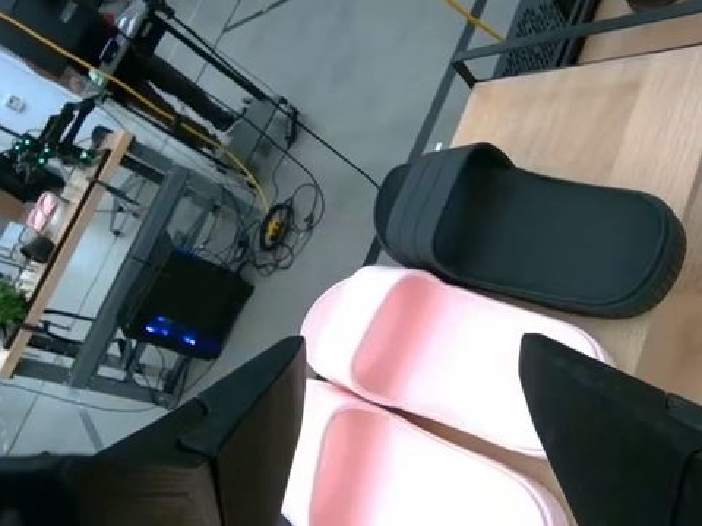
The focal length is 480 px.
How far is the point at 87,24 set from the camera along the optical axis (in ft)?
7.375

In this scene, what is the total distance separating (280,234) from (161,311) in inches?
27.42

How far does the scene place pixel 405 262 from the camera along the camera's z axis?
0.340 m

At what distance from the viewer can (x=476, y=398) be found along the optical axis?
27.3 centimetres

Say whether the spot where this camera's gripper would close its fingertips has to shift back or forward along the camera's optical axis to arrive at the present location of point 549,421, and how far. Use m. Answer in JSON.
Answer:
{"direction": "back", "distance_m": 0.020}

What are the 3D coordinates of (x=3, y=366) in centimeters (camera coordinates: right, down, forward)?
(-151.7, 45.1, 209.0)

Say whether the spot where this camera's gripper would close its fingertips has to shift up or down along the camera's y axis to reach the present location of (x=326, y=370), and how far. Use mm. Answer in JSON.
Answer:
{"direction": "down", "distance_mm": 54}

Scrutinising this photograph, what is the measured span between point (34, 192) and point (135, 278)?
2.586 feet

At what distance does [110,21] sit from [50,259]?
117.7 cm

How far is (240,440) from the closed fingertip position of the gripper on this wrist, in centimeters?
5.1

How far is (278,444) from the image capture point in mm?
85

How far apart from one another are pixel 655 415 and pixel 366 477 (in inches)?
10.38

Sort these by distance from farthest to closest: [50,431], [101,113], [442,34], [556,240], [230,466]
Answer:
[50,431]
[101,113]
[442,34]
[556,240]
[230,466]

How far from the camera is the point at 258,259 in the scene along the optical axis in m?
2.583

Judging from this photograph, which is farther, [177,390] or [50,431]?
[50,431]

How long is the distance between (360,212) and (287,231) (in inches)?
20.67

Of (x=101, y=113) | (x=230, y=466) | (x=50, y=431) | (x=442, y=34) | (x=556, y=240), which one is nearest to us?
(x=230, y=466)

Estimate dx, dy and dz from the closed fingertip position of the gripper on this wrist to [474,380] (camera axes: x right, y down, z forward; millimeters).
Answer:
(60, 50, 169)

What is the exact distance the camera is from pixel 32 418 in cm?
394.1

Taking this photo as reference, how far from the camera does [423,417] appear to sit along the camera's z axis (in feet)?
1.004

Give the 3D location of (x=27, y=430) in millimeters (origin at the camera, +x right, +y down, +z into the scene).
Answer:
(-2628, 1361, 3870)

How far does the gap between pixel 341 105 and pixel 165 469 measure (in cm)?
269.8

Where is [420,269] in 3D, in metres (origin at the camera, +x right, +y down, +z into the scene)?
(0.048, 0.005, 0.323)

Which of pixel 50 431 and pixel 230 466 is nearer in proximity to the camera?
pixel 230 466

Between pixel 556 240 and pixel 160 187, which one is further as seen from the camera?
pixel 160 187

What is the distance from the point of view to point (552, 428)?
8.8 centimetres

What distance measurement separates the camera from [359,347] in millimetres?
307
